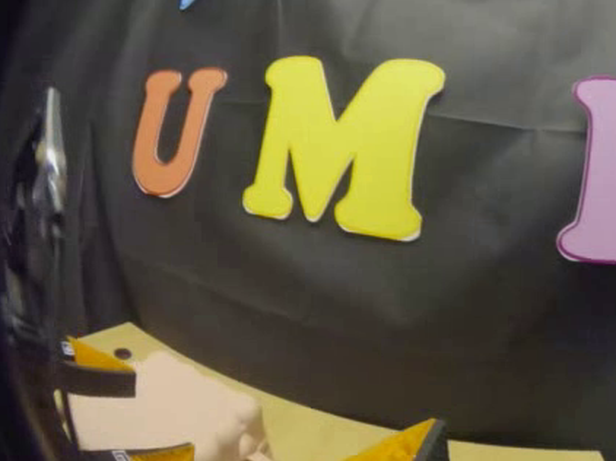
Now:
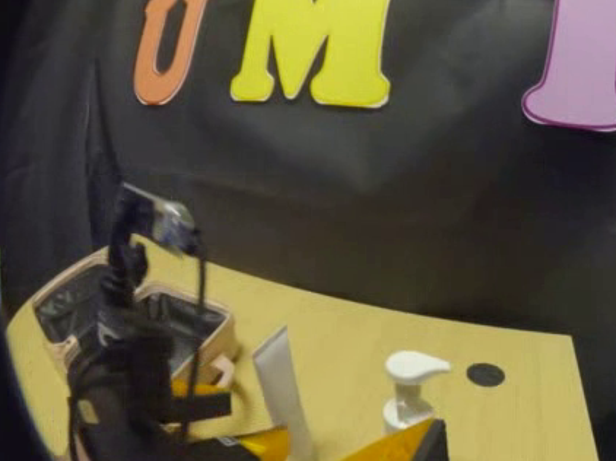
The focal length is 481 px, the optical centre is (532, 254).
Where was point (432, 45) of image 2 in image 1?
[465, 180]
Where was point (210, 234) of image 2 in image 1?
[223, 344]
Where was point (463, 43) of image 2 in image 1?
[496, 179]
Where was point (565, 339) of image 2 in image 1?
[595, 454]
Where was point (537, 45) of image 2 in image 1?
[571, 185]
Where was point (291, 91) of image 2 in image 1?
[312, 213]
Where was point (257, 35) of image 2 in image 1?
[273, 146]
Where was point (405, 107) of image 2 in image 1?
[438, 243]
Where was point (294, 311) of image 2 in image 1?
[321, 432]
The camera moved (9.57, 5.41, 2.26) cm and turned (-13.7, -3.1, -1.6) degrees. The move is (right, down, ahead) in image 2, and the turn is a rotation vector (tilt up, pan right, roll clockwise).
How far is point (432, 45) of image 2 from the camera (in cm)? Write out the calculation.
Match in image 1: (465, 180)
Lens distortion: too large to triangulate
Depth ≈ 68.5 cm
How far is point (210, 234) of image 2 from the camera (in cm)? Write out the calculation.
Match in image 1: (223, 344)
Lens distortion: too large to triangulate
Depth ≈ 83.0 cm
